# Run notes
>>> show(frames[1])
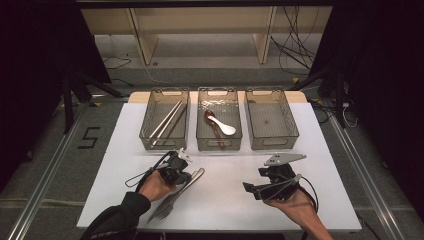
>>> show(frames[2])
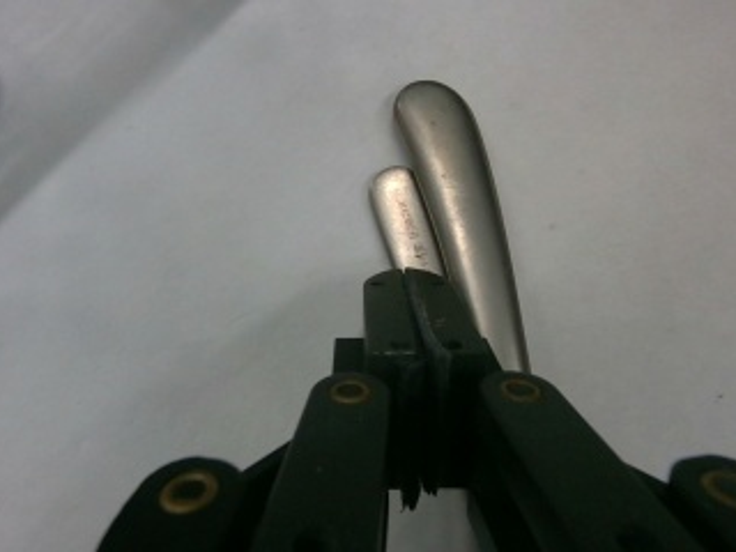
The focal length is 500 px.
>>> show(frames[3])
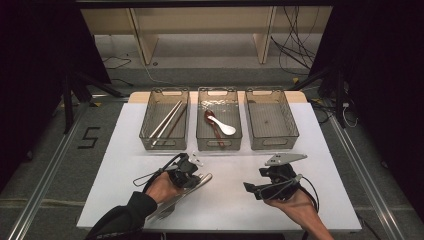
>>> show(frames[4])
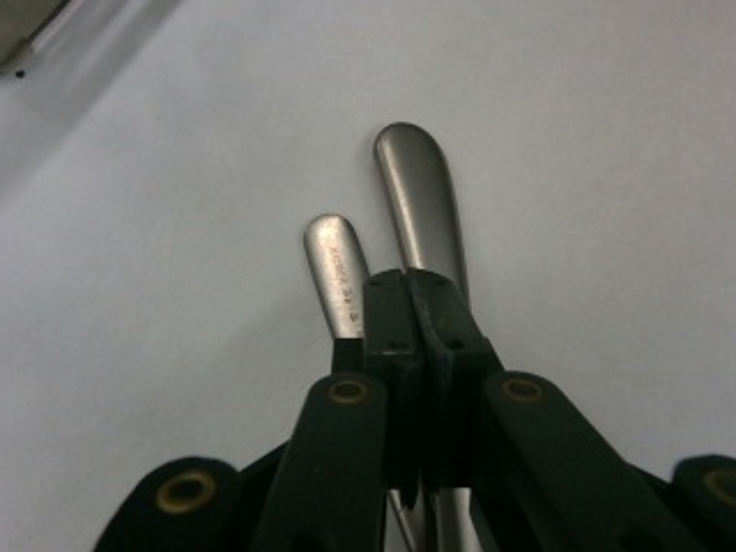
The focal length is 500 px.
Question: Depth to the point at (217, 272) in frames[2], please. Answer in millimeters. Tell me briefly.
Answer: Looks like 114 millimetres.

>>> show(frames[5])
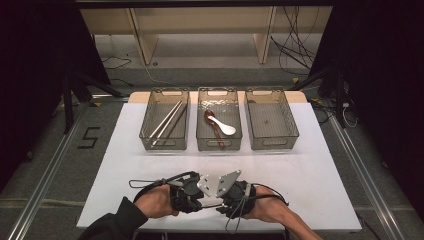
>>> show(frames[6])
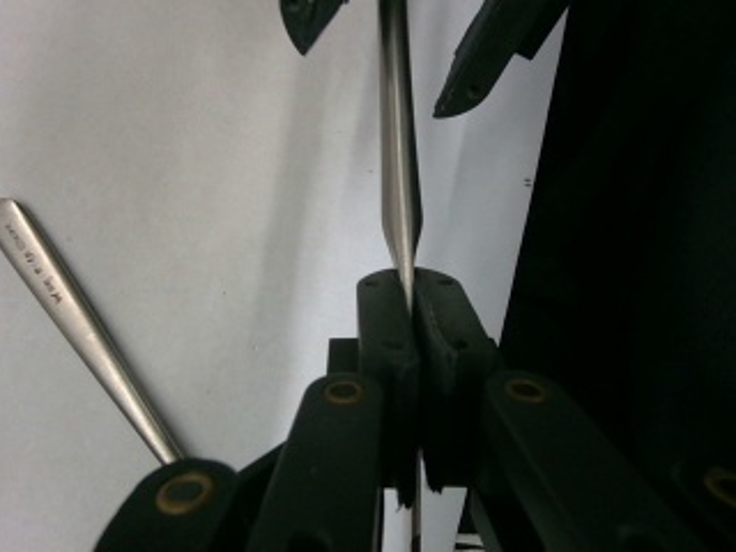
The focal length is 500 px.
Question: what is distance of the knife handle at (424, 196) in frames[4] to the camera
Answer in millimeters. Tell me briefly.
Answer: Maybe 121 millimetres.

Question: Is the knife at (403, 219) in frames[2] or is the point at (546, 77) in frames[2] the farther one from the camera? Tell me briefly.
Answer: Farther: the point at (546, 77) in frames[2]

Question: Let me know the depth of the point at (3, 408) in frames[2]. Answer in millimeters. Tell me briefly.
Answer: 107 millimetres or so.

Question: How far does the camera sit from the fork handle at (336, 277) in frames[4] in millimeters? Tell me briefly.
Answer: The fork handle at (336, 277) in frames[4] sits about 123 millimetres away.

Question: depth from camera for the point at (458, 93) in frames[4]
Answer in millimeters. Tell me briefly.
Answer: Roughly 133 millimetres.

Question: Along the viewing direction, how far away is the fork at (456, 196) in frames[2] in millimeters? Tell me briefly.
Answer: 97 millimetres.

